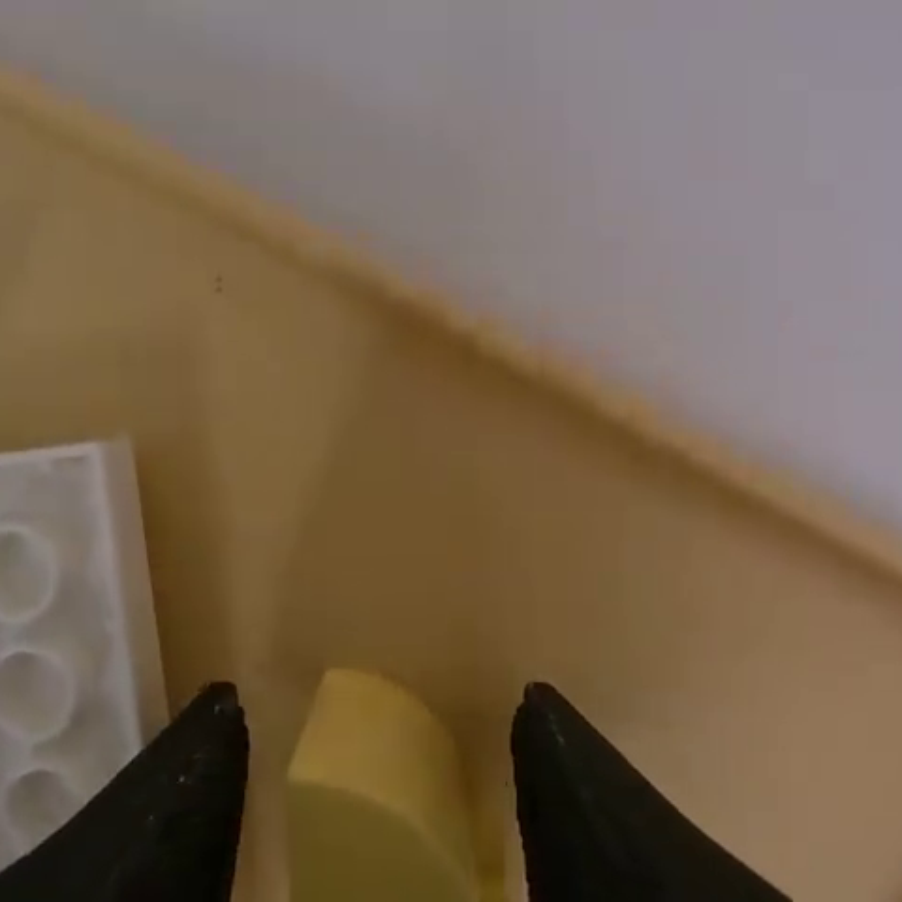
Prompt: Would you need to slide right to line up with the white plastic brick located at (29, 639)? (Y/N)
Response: N

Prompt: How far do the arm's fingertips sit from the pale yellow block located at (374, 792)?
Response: 2.0 centimetres

